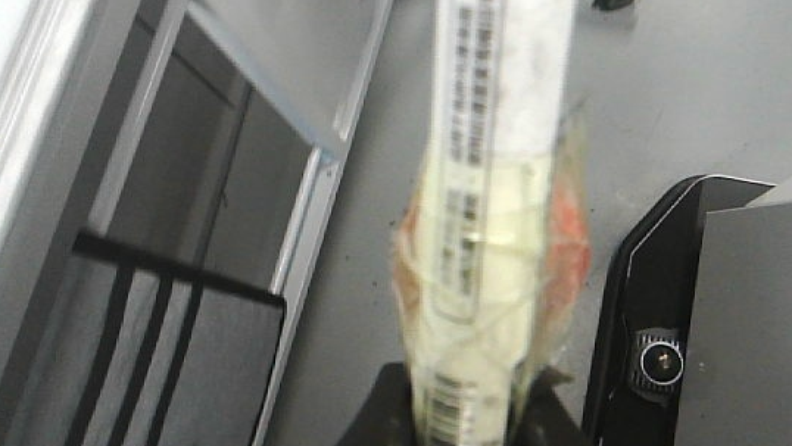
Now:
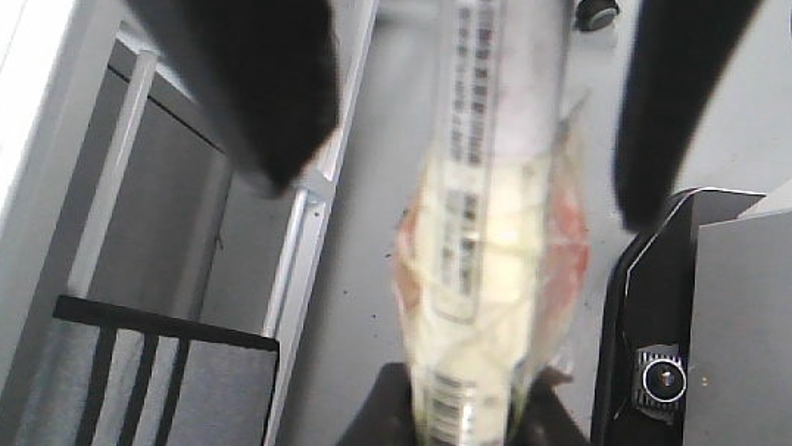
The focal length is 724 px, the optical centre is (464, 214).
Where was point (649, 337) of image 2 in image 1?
[649, 320]
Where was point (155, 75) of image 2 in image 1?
[185, 17]
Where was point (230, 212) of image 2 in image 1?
[236, 171]
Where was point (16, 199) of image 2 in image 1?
[49, 130]
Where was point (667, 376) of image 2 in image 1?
[665, 358]
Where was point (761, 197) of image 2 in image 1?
[771, 188]
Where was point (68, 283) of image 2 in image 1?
[90, 216]
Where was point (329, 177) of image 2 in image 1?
[343, 137]
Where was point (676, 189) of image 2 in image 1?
[685, 175]
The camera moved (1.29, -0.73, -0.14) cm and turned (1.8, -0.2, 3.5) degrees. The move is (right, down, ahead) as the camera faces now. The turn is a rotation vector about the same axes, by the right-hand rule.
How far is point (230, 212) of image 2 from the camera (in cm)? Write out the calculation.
Same point in image 1: (236, 171)
Lens distortion: small
Corrected for the turn = (236, 171) rotated by (-1.8, 0.2, -3.5) degrees = (238, 208)
Disparity in x = 238 - 230 = 8 px, too small to triangulate
Depth ≈ 114.9 cm
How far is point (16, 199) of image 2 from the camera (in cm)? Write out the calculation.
Same point in image 1: (49, 130)
Lens distortion: small
Corrected for the turn = (49, 130) rotated by (-1.8, 0.2, -3.5) degrees = (50, 178)
Disparity in x = 50 - 16 = 34 px
Pixels from centre = 50 - 464 = -414 px
Depth = (focal length · move right - pixels from centre · move ahead) / disparity = (724 · 1.29 - (-414) · (-0.14)) / 34 = (933.96 - 57.96) / 34 = 876 / 34 = 25.8 cm
